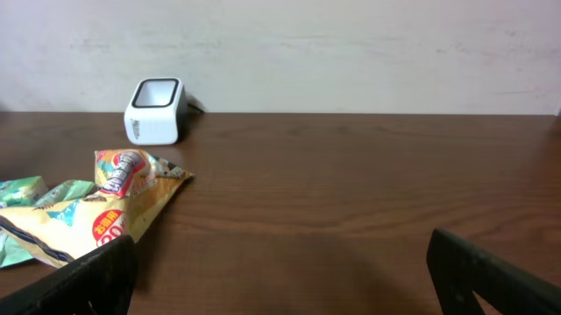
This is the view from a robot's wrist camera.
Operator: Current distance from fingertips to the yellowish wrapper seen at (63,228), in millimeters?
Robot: 218 mm away.
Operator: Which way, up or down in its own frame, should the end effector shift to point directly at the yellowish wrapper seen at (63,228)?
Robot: You'd move down.
